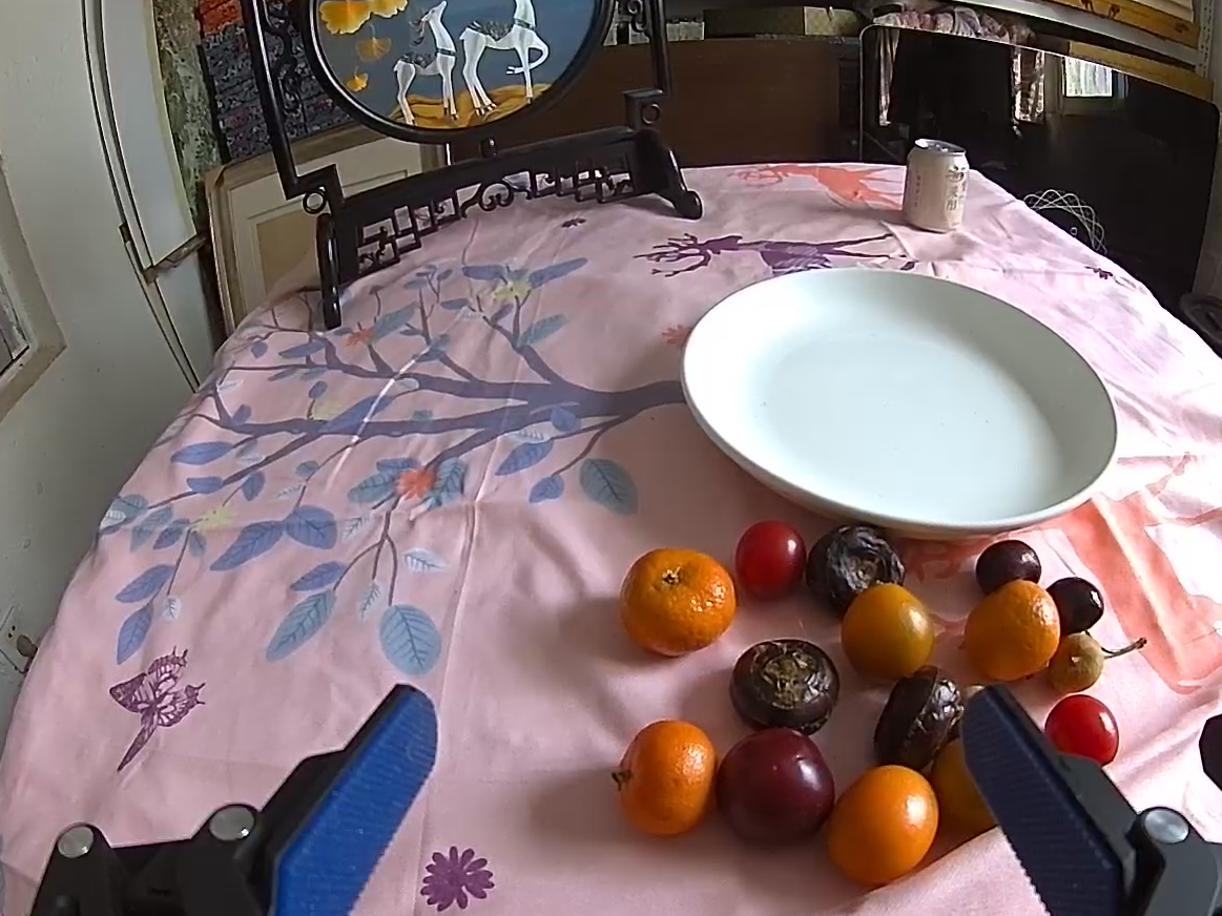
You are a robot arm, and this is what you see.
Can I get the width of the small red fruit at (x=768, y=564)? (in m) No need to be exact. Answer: I'd say 0.03 meters.
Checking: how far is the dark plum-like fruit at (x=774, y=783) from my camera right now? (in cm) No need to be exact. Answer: I'd say 19 centimeters.
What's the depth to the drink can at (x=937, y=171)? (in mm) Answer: Estimated at 553 millimeters.
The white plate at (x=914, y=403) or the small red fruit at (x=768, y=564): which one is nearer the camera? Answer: The small red fruit, I think.
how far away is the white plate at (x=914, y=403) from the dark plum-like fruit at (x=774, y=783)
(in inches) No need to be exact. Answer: Estimated: 10 inches.
